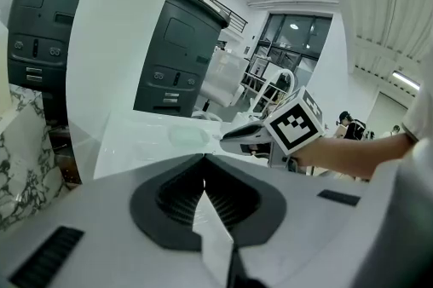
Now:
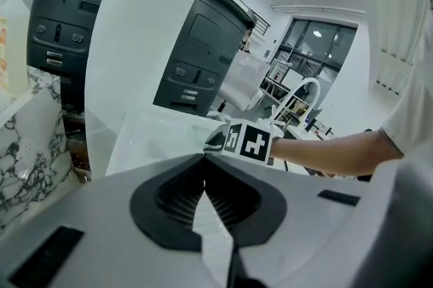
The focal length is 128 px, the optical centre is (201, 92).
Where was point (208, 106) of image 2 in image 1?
[191, 107]
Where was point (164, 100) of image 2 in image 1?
[145, 105]
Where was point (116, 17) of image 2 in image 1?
[89, 29]
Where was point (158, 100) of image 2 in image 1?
[140, 106]
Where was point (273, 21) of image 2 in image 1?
[250, 18]
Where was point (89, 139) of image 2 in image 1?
[76, 151]
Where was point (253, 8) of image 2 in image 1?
[230, 7]
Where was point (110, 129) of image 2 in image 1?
[95, 139]
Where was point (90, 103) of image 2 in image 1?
[73, 116]
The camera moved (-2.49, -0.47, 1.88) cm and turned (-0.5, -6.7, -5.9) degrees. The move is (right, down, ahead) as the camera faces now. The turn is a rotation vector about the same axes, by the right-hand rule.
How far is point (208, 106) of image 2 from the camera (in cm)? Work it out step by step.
In image 1: (191, 107)
Lens distortion: small
Without the rotation = (191, 107) rotated by (0.5, 6.7, 5.9) degrees = (205, 105)
Shift in x = 205 − 208 = -3 px, too small to triangulate
Depth by eye ≈ 95.4 cm
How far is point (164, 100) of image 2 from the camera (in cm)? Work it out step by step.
In image 1: (145, 105)
Lens distortion: small
Without the rotation = (145, 105) rotated by (0.5, 6.7, 5.9) degrees = (161, 99)
Shift in x = 161 − 164 = -3 px, too small to triangulate
Depth by eye ≈ 72.1 cm
